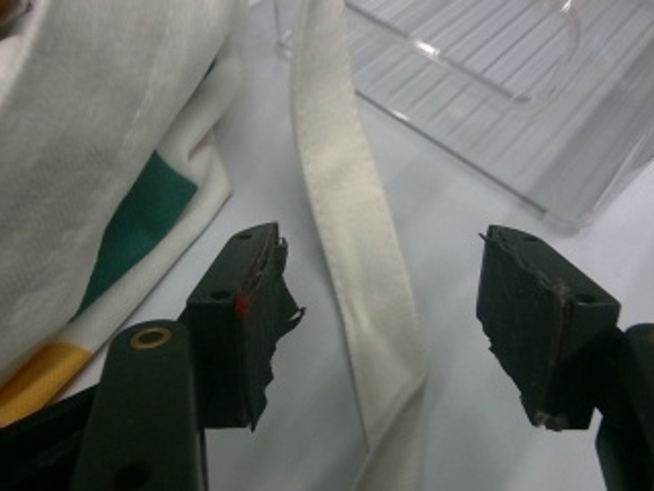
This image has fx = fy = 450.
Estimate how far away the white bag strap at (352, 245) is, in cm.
14.1
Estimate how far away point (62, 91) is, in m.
0.07
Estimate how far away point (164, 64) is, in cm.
9.0
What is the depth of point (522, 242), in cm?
9.2
